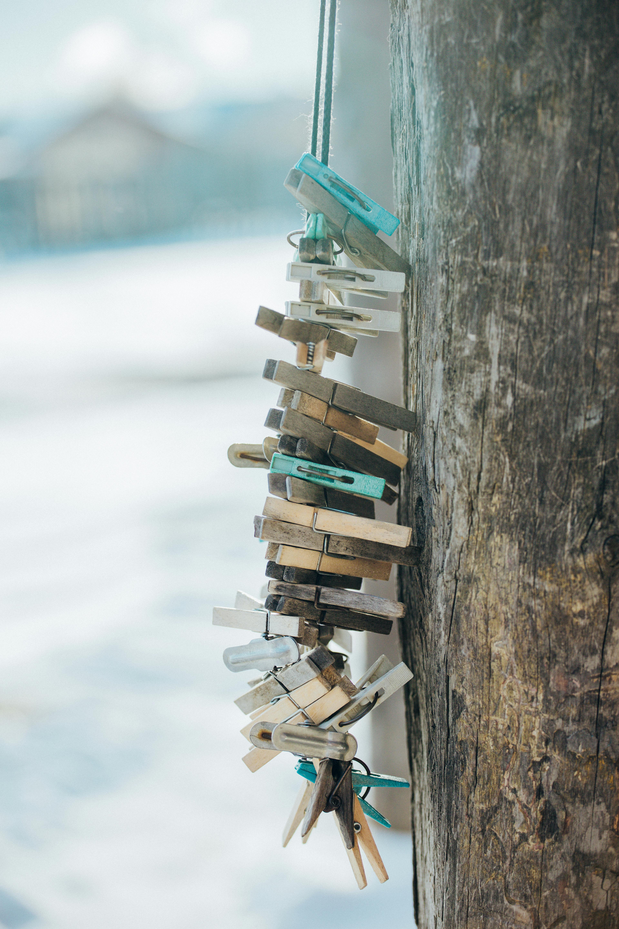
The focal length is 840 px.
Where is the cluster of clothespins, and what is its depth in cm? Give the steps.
Position in the image: (324, 522)
Edge pixels: (335, 177), (357, 879)
Apparent span = √((357 − 335)² + (879 − 177)²) = 702 px
Physical span ≈ 35.5 cm
Depth = focal length × physical span ÷ apparent span = 840 × 35.5 ÷ 702 = 42.5 cm
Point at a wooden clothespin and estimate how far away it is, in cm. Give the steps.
Position in the image: (333, 542)
Edge pixels: (253, 524), (419, 559)
Apparent span = √((419 − 253)² + (559 − 524)²) = 170 px
Physical span ≈ 8.5 cm
Depth = focal length × physical span ÷ apparent span = 840 × 8.5 ÷ 170 = 42.0 cm
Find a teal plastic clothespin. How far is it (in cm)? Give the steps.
Position in the image: (328, 476)
Edge pixels: (271, 461), (383, 490)
Apparent span = √((383 − 271)² + (490 − 461)²) = 116 px
Physical span ≈ 5.7 cm
Depth = focal length × physical span ÷ apparent span = 840 × 5.7 ÷ 116 = 41.3 cm
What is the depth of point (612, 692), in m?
0.386
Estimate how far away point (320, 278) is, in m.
0.415
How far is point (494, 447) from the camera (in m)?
0.387
